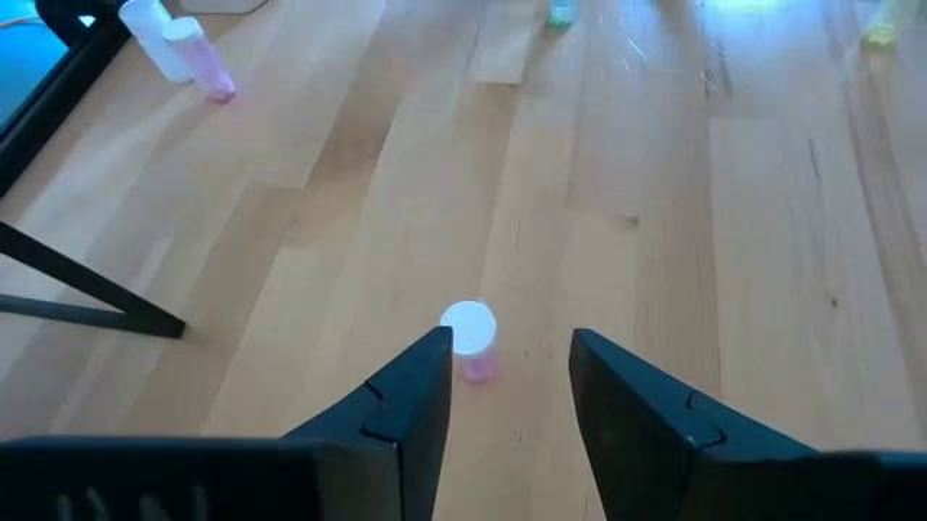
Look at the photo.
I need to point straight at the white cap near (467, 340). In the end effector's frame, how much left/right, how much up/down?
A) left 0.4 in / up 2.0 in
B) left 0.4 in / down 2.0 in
B
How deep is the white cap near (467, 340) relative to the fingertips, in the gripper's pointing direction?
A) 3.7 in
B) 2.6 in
A
